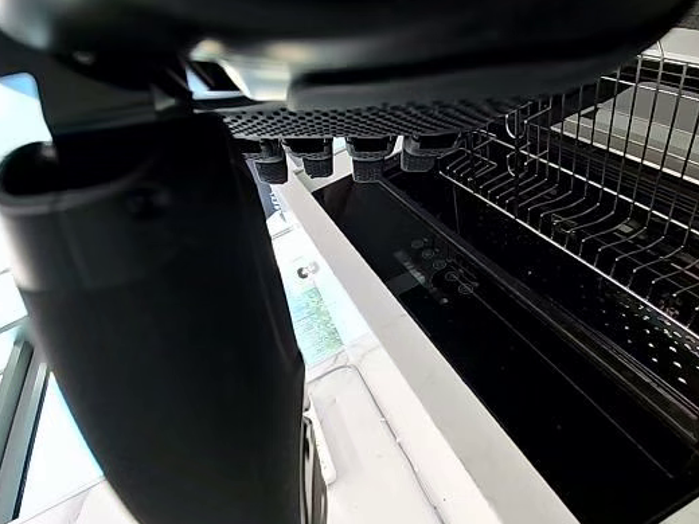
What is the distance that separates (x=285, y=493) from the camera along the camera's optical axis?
2.70 inches

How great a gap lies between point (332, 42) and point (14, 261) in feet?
0.149

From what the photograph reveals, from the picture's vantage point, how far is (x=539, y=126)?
61.8 cm

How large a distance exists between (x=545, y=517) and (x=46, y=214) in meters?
0.289

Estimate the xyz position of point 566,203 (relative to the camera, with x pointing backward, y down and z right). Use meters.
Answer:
(-0.520, -0.073, 0.271)

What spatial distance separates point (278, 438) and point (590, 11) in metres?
0.070

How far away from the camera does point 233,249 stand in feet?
0.183

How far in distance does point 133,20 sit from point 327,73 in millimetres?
23

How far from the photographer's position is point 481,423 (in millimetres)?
293

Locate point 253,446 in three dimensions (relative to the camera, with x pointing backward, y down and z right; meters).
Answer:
(-0.061, 0.028, -0.015)

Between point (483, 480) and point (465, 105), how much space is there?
0.852 feet

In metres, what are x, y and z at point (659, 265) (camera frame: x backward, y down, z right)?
(-0.420, 0.003, 0.310)

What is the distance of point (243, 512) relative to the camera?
64mm

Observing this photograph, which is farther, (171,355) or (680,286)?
(680,286)

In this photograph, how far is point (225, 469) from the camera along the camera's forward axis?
0.060 metres

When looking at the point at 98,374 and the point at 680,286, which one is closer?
the point at 98,374

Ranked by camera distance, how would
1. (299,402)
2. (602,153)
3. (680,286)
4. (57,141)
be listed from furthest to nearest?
(602,153) → (680,286) → (299,402) → (57,141)

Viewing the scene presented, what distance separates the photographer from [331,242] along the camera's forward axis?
1.669ft

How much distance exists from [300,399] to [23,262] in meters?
0.045

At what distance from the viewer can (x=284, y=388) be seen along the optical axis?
6.4 centimetres

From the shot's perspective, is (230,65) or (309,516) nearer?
(230,65)

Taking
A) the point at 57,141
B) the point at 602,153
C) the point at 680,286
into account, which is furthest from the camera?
the point at 602,153

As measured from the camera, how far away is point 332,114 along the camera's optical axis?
0.258 ft
